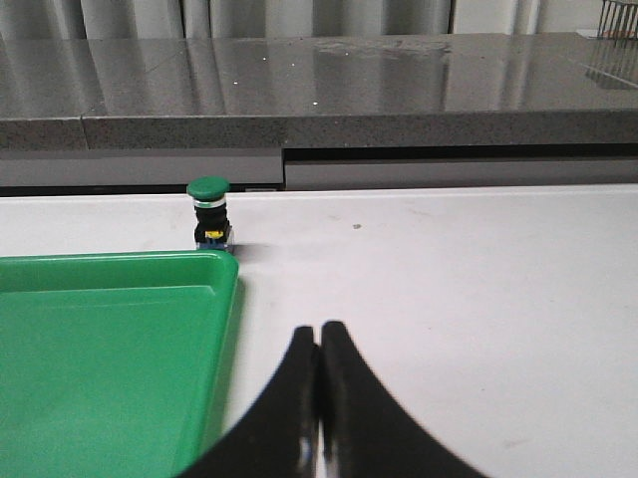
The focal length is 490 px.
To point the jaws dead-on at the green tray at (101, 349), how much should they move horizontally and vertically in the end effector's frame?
16.2 centimetres left, 13.9 centimetres down
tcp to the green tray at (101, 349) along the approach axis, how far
Around 20.9 centimetres
